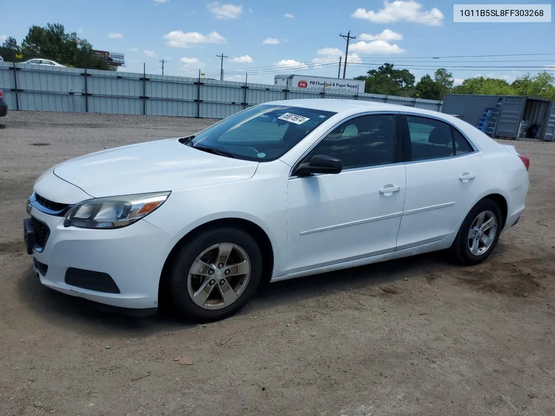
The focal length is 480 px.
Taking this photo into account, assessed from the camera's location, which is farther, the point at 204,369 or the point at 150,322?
the point at 150,322

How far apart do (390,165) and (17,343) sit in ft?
10.4

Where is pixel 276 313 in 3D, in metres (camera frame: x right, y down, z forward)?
(-0.01, 0.84, 3.84)

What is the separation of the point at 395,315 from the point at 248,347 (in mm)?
1346

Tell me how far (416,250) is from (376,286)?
553 mm

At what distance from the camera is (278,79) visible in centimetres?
4622

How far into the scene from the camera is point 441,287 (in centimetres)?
462

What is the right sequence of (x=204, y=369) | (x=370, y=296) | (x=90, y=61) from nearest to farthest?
(x=204, y=369), (x=370, y=296), (x=90, y=61)

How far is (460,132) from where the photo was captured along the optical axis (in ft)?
16.3

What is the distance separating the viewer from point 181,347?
3.22m

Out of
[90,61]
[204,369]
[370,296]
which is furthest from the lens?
[90,61]

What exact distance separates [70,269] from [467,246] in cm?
384

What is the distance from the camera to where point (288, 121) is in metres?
4.27

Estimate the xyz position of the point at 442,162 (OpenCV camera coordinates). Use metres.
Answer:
(1.59, -0.44, 4.66)

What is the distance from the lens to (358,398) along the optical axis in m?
2.84

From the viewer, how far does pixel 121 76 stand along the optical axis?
77.0 ft

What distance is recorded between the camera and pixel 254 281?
367cm

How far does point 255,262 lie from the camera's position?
362 cm

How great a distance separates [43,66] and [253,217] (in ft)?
72.2

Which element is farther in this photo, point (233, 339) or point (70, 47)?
point (70, 47)

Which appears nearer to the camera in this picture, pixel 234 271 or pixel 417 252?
pixel 234 271

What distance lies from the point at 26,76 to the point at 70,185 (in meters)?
21.1

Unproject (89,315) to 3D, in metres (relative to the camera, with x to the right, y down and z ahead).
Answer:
(-1.38, 0.79, 3.55)
